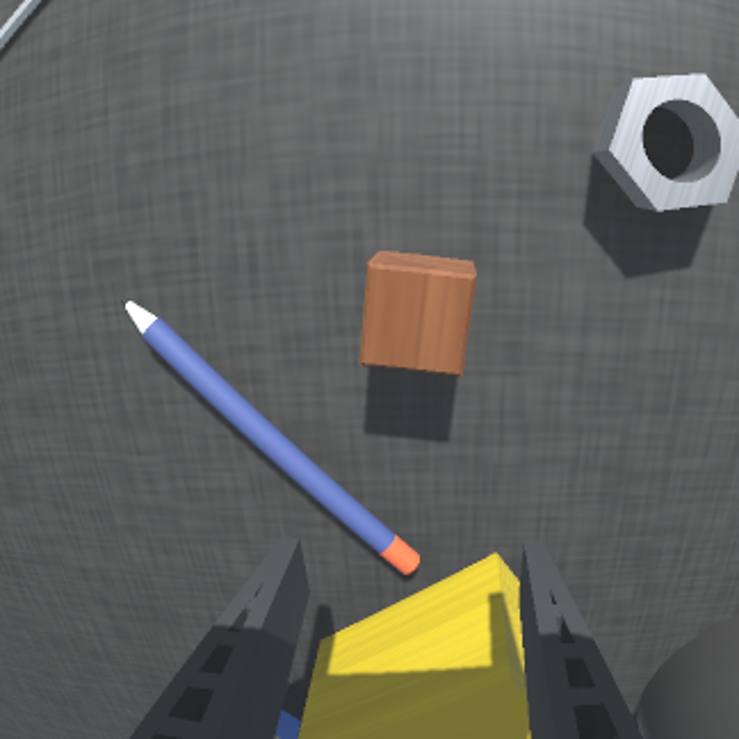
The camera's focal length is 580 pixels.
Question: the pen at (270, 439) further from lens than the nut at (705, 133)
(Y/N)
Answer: Y

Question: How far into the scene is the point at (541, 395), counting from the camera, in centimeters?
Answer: 15.6 centimeters

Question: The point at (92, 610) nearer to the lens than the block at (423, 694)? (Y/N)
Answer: N

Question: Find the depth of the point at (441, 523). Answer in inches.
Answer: 6.8 inches

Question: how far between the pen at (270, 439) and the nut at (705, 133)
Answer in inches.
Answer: 5.6 inches

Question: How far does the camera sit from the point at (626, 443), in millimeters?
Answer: 157 millimeters

